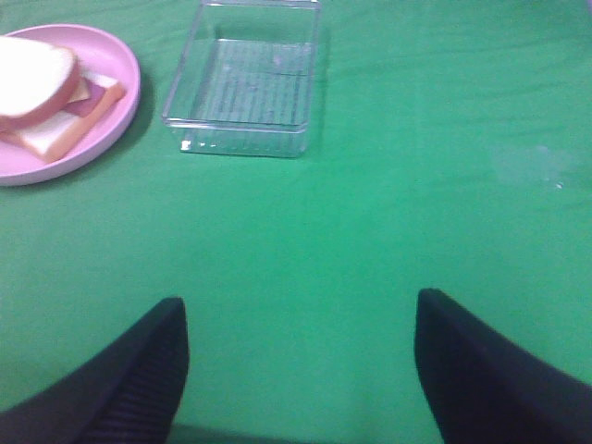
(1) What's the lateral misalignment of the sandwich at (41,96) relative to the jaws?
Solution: 22.4 cm left or so.
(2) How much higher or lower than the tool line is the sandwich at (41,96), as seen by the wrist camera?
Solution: You need 1.4 cm up.
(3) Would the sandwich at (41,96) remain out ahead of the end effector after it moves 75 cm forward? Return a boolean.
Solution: false
